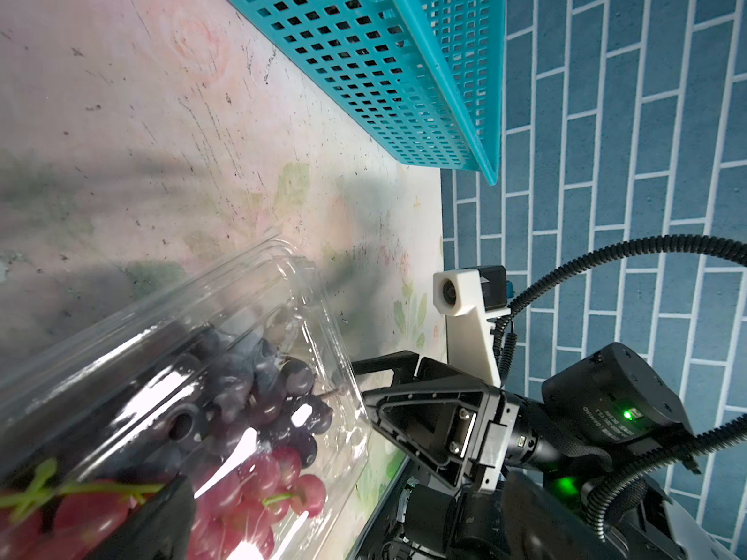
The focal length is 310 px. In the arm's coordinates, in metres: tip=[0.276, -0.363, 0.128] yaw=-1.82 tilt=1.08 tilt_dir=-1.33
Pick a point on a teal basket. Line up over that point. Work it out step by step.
Teal basket: at (403, 59)
Going straight down, the gripper lands at: (151, 404)
Error right in the image ≈ 0.100 m
Error up in the image ≈ 0.179 m
Image right, in the arm's axes = (cos(yaw), sin(yaw)) = (cos(-1.82), sin(-1.82)) = (-0.247, -0.969)
Image up, in the arm's axes = (-sin(yaw), cos(yaw)) = (0.969, -0.247)
Move = error right × image right + error up × image up = 0.100 × (-0.247, -0.969) + 0.179 × (0.969, -0.247) = (0.149, -0.141) m
New position = tip + move = (0.276, -0.363) + (0.149, -0.141) = (0.425, -0.504) m
Distance to move = √(0.149² + (-0.141)²) = 0.205 m
Already lined up (within 0.02 m)? 0.205 ≥ 0.02, so no
